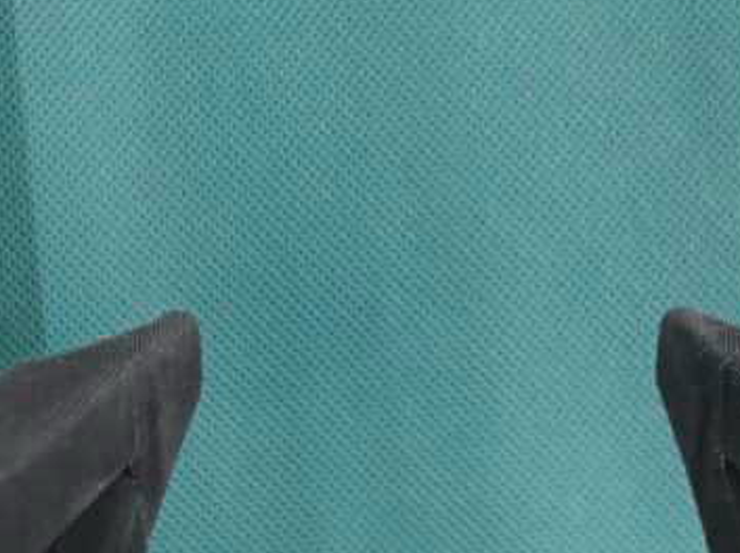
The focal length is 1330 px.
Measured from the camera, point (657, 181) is 211 mm away.
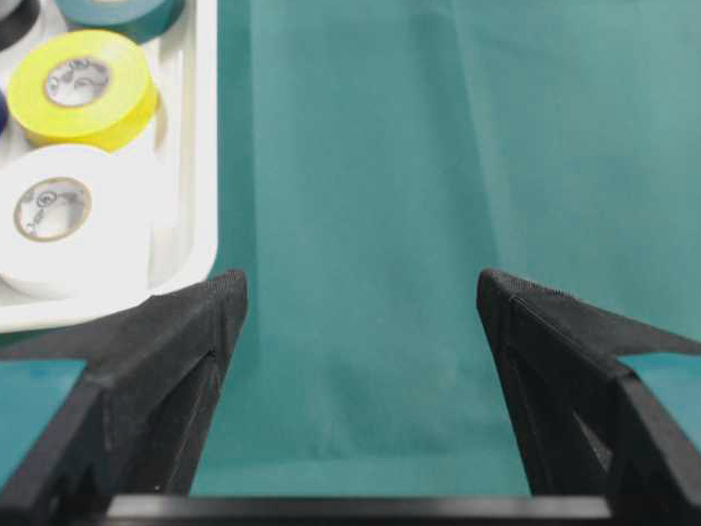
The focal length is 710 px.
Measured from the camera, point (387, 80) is 391 mm away.
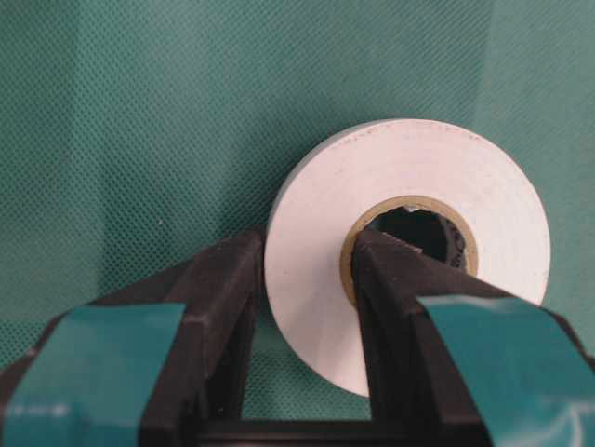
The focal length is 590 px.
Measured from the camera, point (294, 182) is 143 mm away.
